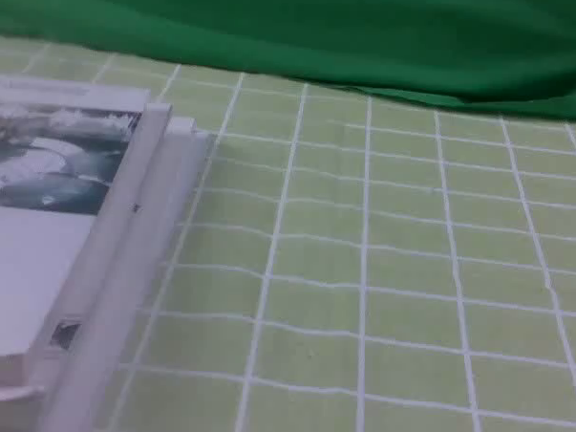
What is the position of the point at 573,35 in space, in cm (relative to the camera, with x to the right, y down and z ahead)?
(19.7, -12.4, 60.0)

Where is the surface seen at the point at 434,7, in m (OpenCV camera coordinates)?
(0.101, -0.144, 0.608)

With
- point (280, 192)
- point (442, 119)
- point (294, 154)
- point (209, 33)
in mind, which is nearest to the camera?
point (280, 192)

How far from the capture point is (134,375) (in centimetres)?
34.4

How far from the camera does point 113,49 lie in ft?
2.158

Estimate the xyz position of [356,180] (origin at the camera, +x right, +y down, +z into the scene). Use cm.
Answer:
(4.0, -2.1, 50.4)

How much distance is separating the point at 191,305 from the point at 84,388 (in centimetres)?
7.0

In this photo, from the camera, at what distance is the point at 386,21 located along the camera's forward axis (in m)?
0.618

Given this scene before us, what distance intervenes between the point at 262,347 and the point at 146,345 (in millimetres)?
48

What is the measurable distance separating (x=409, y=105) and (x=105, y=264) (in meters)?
0.291

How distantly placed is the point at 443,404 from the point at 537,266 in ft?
0.410

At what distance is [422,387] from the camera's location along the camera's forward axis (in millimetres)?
349

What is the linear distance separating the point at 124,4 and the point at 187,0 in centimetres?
4.9

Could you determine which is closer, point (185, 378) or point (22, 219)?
point (185, 378)

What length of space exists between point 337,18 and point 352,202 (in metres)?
0.195

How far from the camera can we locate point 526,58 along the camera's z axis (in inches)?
24.08

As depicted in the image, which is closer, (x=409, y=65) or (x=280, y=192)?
(x=280, y=192)

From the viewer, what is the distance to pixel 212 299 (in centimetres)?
39.2

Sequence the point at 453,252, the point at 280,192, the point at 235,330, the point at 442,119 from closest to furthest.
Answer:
the point at 235,330 → the point at 453,252 → the point at 280,192 → the point at 442,119

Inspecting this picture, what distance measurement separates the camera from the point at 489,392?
349 mm

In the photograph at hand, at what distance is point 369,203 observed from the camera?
0.480m

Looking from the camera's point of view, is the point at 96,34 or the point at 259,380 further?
the point at 96,34

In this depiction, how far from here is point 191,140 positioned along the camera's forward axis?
521mm
